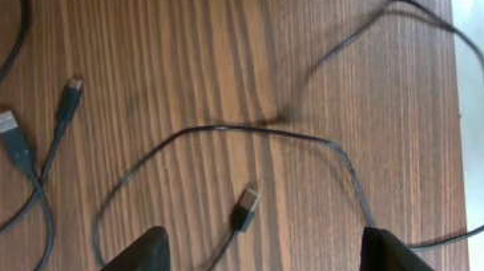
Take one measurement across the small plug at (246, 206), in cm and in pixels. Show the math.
True size ≈ 3.3 cm
Opposite edges: (233, 230), (256, 191)
Size in pixels = √((256 − 233)² + (230 − 191)²) = 45 px
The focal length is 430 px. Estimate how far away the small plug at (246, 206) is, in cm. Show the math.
Distance from the camera = focal length × true size / size in pixels = 430 × 3.3 / 45 = 31.5 cm
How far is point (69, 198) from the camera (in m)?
0.306
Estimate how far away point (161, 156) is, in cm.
31.1
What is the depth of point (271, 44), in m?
0.318
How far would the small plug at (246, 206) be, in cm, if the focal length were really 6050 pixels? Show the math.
Distance from the camera = focal length × true size / size in pixels = 6050 × 3.3 / 45 = 443.7 cm
